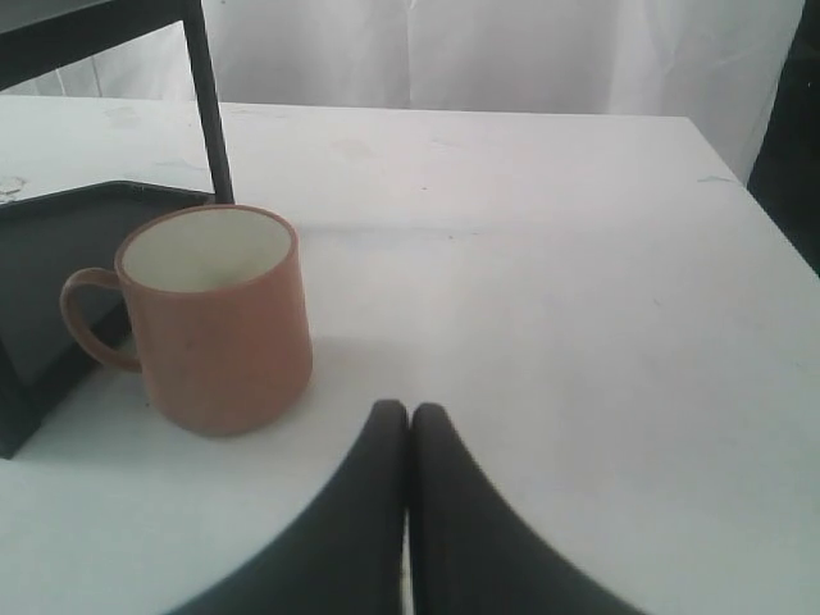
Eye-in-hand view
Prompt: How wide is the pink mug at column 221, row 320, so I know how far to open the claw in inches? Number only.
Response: 4.5

